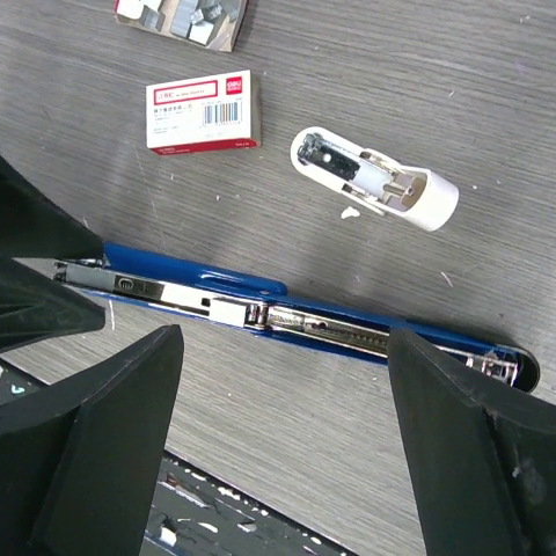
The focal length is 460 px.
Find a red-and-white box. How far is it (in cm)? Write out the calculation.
Position in the image: (199, 115)
Edges: (199, 78), (206, 151)
Size in the image = sqrt((206 - 199)**2 + (151 - 78)**2) = 73 px
Physical size ~ 4.1 cm
Depth = focal length * physical size / size in the image = 460 * 4.1 / 73 = 25.8 cm
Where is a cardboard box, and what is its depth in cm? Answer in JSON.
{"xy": [207, 23], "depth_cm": 27.2}
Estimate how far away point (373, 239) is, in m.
0.26
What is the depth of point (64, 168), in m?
0.31
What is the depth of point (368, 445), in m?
0.27
